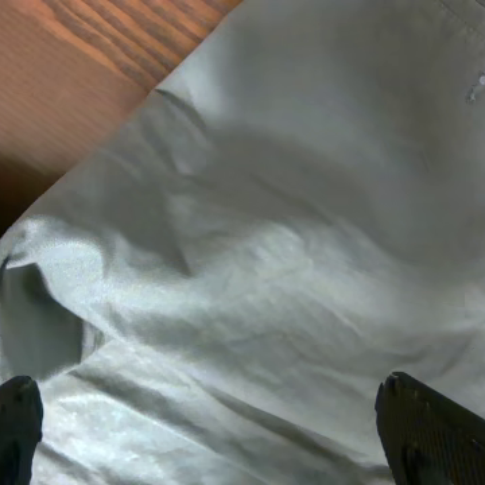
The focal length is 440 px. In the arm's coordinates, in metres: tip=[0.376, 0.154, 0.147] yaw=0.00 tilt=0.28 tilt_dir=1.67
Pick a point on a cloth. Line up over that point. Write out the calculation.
Cloth: pixel (345, 217)
Spot straight below the gripper: (215, 258)
Gap right in the picture ≈ 0.071 m
Gap up in the picture ≈ 0.023 m
Picture right, in the arm's axes = (cos(yaw), sin(yaw)) = (cos(0.00), sin(0.00)) = (1.000, 0.000)
Picture up, in the arm's axes = (-sin(yaw), cos(yaw)) = (0.000, 1.000)
Move = gap right × picture right + gap up × picture up = 0.071 × (1.000, 0.000) + 0.023 × (0.000, 1.000) = (0.071, 0.023) m
Goal = tip + move = (0.376, 0.154) + (0.071, 0.023) = (0.447, 0.177) m
Distance to move = √(0.071² + 0.023²) = 0.075 m
Already lined up (within 0.02 m)? 0.075 ≥ 0.02, so no
